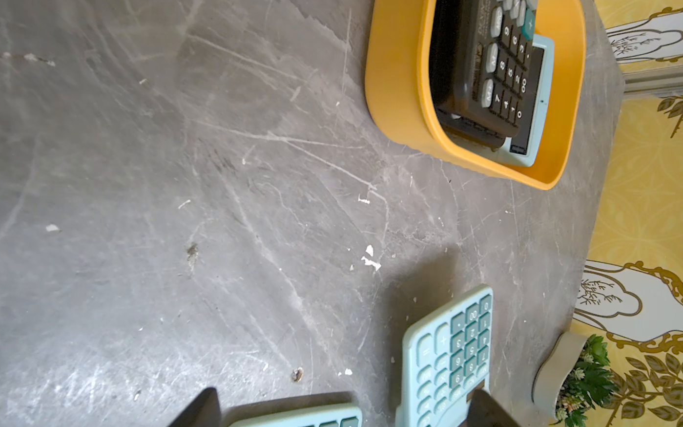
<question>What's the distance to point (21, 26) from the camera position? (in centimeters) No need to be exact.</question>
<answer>~13 centimeters</answer>
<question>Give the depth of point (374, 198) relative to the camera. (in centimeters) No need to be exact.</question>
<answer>~26 centimeters</answer>
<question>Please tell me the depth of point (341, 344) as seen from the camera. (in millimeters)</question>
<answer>~257 millimeters</answer>
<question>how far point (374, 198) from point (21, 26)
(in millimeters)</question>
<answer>~210 millimeters</answer>
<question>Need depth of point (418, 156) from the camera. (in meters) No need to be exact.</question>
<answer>~0.29 meters</answer>
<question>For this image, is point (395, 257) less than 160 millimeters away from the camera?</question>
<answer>no</answer>
